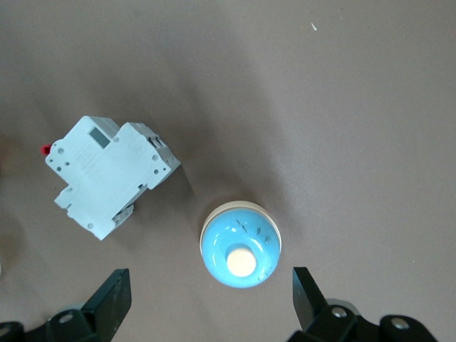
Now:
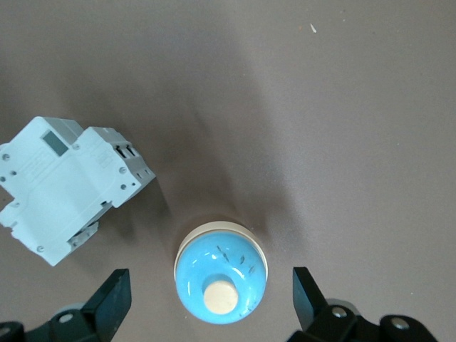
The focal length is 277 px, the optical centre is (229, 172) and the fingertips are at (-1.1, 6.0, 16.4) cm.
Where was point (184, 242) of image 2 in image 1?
[207, 219]
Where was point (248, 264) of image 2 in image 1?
[264, 234]
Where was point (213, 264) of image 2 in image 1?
[234, 235]
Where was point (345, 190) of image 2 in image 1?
[348, 170]
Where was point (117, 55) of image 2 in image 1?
[145, 60]
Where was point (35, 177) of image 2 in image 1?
[85, 166]
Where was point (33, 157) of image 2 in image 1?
[82, 149]
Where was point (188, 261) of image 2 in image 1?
[212, 234]
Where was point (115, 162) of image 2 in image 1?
[148, 151]
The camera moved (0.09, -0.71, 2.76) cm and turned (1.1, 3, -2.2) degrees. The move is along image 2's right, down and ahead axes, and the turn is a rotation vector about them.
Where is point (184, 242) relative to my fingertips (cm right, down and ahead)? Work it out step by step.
In image 1: (207, 219)
Lens distortion: small
Without the rotation = (207, 219) rotated by (-1.1, -3, 2.2) degrees = (190, 224)
Shift in y = 224 - 242 = -18 px
Pixels from centre = 224 - 172 = 52 px
Depth = (focal length * move down - pixels from centre * move ahead) / shift = (277 * (-0.71) - 52 * 2.76) / (-18) = (-196.67 - 143.52) / (-18) = -340.19 / (-18) = 18.9 cm
Right of the camera = (x - centre x) * depth / focal length = (184 - 229) * 18.9 / 277 = -3.1 cm
Down from the camera = (y - centre y) * depth / focal length = (242 - 172) * 18.9 / 277 = 4.8 cm
Offset = (right, down, depth) - fingertips = (-3.1, 4.8, 18.9) - (-1.1, 6.0, 16.4) = (-2.0, -1.2, 2.5) cm
Between the fingers? no
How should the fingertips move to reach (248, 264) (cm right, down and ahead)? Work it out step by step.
In image 1: (264, 234)
Lens distortion: small
Without the rotation = (264, 234) rotated by (-1.1, -3, 2.2) degrees = (247, 240)
Shift in y = 240 - 264 = -24 px
Pixels from centre = 240 - 172 = 68 px
Depth = (focal length * move down - pixels from centre * move ahead) / shift = (277 * (-0.71) - 68 * 2.76) / (-24) = (-196.67 - 187.68) / (-24) = -384.35 / (-24) = 16.0 cm
Right of the camera = (x - centre x) * depth / focal length = (248 - 229) * 16.0 / 277 = 1.1 cm
Down from the camera = (y - centre y) * depth / focal length = (264 - 172) * 16.0 / 277 = 5.3 cm
Offset = (right, down, depth) - fingertips = (1.1, 5.3, 16.0) - (-1.1, 6.0, 16.4) = (2.2, -0.7, -0.4) cm
Between the fingers? maybe
